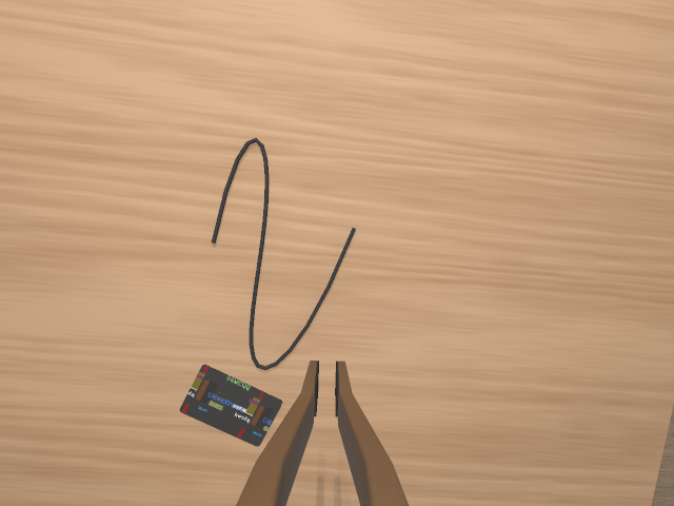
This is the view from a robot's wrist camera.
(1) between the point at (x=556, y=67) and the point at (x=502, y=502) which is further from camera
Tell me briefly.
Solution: The point at (x=502, y=502) is further away.
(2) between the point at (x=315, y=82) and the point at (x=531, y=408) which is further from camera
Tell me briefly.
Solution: The point at (x=531, y=408) is further away.
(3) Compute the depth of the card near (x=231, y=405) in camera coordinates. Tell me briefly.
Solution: Its depth is about 0.272 meters.
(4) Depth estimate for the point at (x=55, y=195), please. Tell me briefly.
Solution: Roughly 0.248 meters.
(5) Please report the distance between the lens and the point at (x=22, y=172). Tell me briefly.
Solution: Looks like 0.245 meters.
